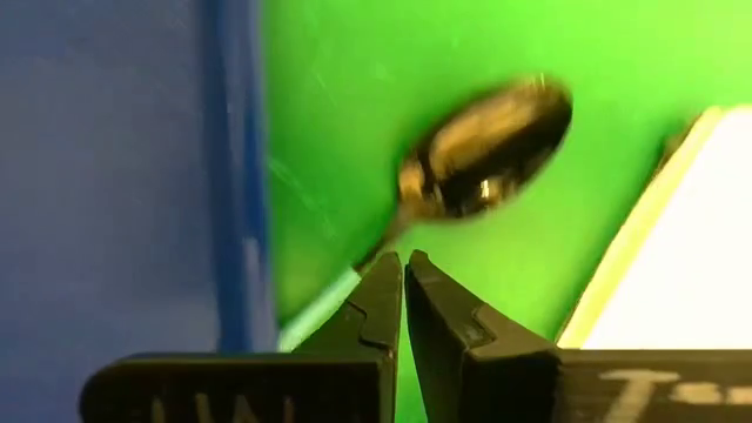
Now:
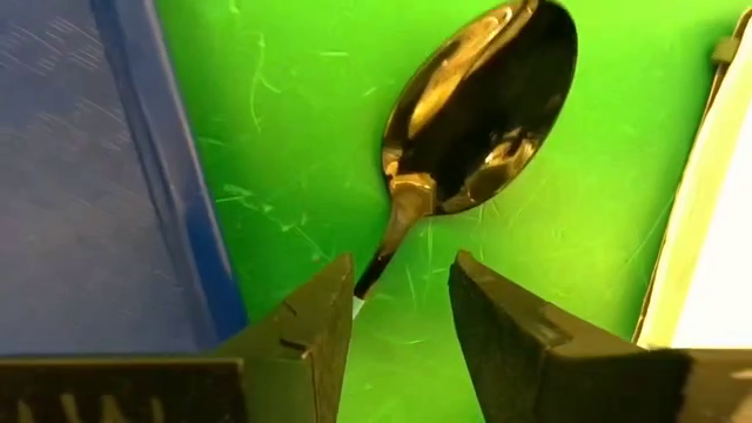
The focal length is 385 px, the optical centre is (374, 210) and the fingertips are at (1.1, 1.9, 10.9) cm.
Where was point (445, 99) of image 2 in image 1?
[463, 143]
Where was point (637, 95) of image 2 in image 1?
[603, 164]
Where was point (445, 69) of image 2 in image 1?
[469, 119]
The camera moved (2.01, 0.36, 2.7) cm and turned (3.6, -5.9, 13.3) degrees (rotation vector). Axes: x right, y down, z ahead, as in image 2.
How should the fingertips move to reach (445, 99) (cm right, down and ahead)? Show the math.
Same point in image 1: (463, 143)
Lens distortion: small
Corrected for the turn = (463, 143) rotated by (-3.6, 5.9, -13.3) degrees = (489, 142)
Disparity in x = 489 − 445 = 44 px
Pixels from centre = 489 − 374 = 115 px
Depth = (focal length × move right − pixels from centre × move ahead) ÷ disparity = (385 × 2.01 − 115 × 2.7) ÷ 44 = (773.85 − 310.5) ÷ 44 = 463.35 ÷ 44 = 10.5 cm
Right of the camera = (x − centre x) × depth ÷ focal length = (445 − 374) × 10.5 ÷ 385 = 1.9 cm
Down from the camera = (y − centre y) × depth ÷ focal length = (99 − 210) × 10.5 ÷ 385 = -3.0 cm
From the fingertips = (right, down, depth) − fingertips = (1.9, -3.0, 10.5) − (1.1, 1.9, 10.9) = (0.8, -4.9, -0.4) cm
Is that point where the fingertips would close? no
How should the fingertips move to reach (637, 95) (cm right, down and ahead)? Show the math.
Same point in image 1: (603, 164)
Lens distortion: small
Corrected for the turn = (603, 164) rotated by (-3.6, 5.9, -13.3) degrees = (642, 127)
Disparity in y = 127 − 95 = 32 px
Pixels from centre = 127 − 210 = -83 px
Depth = (focal length × move down − pixels from centre × move ahead) ÷ disparity = (385 × 0.36 − (-83) × 2.7) ÷ 32 = (138.6 − (-224.1)) ÷ 32 = 362.7 ÷ 32 = 11.3 cm
Right of the camera ≈ 7.9 cm
Down from the camera ≈ -3.4 cm
From the fingertips = (right, down, depth) − fingertips = (7.9, -3.4, 11.3) − (1.1, 1.9, 10.9) = (6.8, -5.3, 0.4) cm
Is that point where the fingertips would close? no
